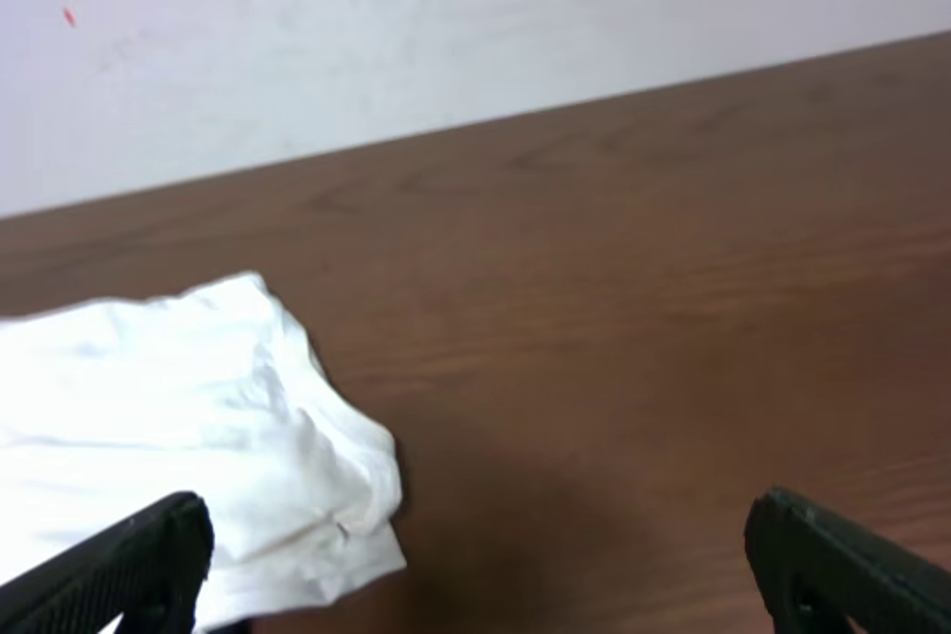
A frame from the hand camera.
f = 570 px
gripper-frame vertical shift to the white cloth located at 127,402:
Down 3.8 inches.
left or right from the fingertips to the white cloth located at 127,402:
Left.
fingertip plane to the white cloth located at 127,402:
6.9 inches.
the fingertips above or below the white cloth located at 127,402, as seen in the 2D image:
Below.
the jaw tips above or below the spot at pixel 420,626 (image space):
Above.
